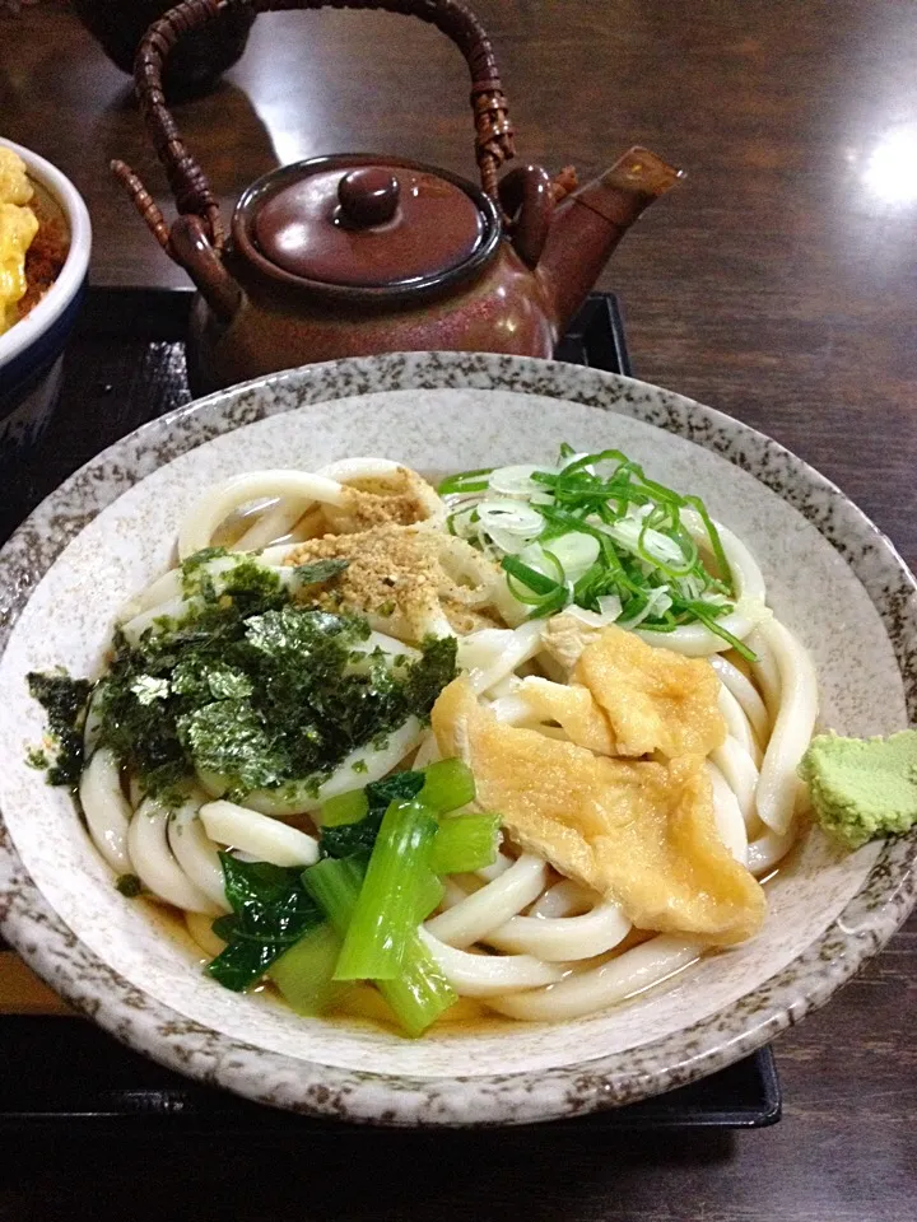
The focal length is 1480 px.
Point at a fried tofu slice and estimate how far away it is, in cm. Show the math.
Position in the image: (608, 821)
Endpoints: (434, 709), (763, 918)
Apparent size = sqrt((763 - 434)^2 + (918 - 709)^2) = 390 px
Actual size: about 9.2 cm
Distance = focal length * actual size / apparent size = 1480 * 9.2 / 390 = 34.9 cm
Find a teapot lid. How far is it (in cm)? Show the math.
Position in the image: (366, 224)
Endpoints: (233, 219), (498, 229)
Apparent size = sqrt((498 - 233)^2 + (229 - 219)^2) = 265 px
Actual size: about 7.8 cm
Distance = focal length * actual size / apparent size = 1480 * 7.8 / 265 = 43.6 cm
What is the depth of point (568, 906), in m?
0.357
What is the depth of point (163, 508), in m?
0.411
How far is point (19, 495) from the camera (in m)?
0.463
